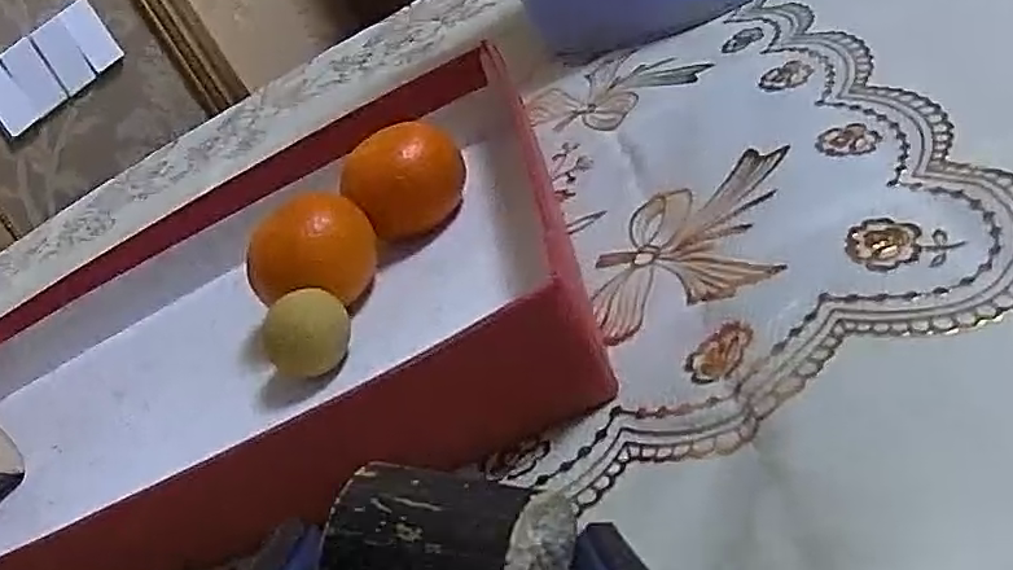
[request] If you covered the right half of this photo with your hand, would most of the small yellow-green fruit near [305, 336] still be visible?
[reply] yes
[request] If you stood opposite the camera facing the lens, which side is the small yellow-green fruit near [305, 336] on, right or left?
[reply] right
